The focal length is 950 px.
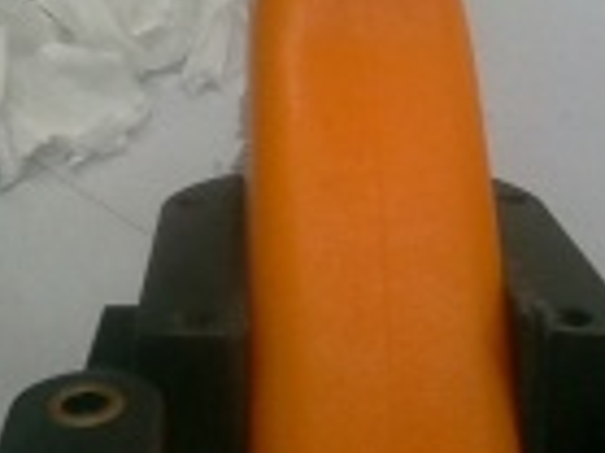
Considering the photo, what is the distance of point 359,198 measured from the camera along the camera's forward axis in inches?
3.42

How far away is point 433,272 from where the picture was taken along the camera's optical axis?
83 millimetres

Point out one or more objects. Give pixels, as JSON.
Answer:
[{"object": "handle", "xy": [376, 6]}]

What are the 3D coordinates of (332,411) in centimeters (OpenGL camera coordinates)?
(0.2, -1.5, -7.7)

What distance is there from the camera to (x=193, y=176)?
9.74 inches

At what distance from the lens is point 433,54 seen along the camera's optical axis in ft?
0.310

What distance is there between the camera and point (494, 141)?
0.251 metres

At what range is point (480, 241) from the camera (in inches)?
3.36

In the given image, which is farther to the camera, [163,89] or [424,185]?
[163,89]

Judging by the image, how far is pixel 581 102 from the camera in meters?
0.259

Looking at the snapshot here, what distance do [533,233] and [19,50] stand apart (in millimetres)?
202

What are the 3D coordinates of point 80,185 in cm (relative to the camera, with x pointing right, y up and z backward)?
(-5.9, 1.1, -24.7)

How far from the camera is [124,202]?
242 millimetres

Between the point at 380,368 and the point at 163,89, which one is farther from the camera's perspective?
the point at 163,89

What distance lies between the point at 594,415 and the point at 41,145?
198 millimetres

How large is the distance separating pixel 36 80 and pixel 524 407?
207 mm

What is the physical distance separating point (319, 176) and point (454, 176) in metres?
0.012
